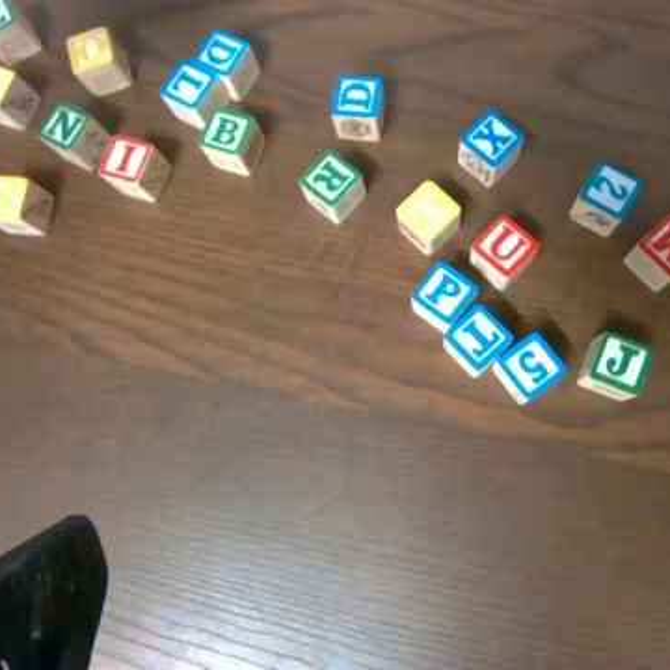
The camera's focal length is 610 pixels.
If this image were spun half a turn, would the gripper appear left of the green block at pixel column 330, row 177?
yes
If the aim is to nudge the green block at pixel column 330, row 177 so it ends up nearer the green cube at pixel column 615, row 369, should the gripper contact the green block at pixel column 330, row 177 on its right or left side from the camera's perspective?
left
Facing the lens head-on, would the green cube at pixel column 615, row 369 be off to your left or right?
left
